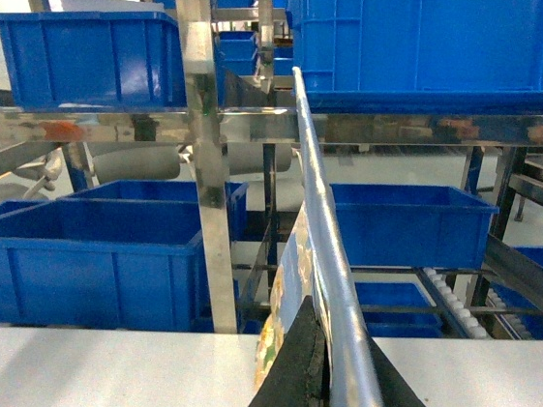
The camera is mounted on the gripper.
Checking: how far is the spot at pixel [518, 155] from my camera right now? The distance from the camera to the spot at pixel [518, 155] is 1052 mm.
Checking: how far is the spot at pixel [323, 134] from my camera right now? The distance from the camera to the spot at pixel [323, 134] is 469 mm.
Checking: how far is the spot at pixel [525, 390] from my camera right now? The distance from the camera to the spot at pixel [525, 390] is 484 mm.
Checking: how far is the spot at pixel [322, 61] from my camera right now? The distance from the camera to the spot at pixel [322, 61] is 435 mm.
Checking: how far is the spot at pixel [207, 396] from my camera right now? The distance from the camera to the spot at pixel [207, 396] is 504 mm.
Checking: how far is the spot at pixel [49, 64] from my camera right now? The distance from the camera to the spot at pixel [49, 64] is 761 mm.
